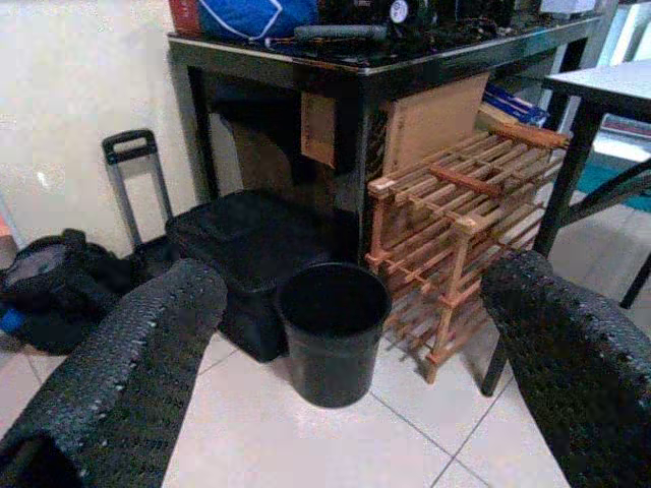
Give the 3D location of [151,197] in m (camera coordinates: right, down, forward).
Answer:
(-0.550, -0.124, 1.292)

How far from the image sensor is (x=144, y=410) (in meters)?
0.063

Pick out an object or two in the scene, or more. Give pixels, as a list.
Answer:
- black fabric suitcase [250, 244]

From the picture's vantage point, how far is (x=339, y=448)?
81.9 centimetres

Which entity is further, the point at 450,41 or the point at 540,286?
the point at 450,41

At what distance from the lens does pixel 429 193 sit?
2.763 ft

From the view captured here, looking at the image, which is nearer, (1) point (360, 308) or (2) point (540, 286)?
(2) point (540, 286)

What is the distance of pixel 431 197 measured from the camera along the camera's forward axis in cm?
78.3

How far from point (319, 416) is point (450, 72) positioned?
79.4cm

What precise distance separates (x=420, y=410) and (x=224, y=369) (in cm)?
46.1

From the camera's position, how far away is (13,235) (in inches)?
42.01

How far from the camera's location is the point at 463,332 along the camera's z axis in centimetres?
103.8

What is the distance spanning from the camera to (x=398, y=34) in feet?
3.079

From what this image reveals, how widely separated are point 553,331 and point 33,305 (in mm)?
1092

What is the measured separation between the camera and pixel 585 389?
0.070 meters

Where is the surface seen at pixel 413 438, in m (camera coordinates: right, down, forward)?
(0.180, 0.413, 0.835)

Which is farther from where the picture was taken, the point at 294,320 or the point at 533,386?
the point at 294,320

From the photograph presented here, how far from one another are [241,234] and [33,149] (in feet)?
1.860
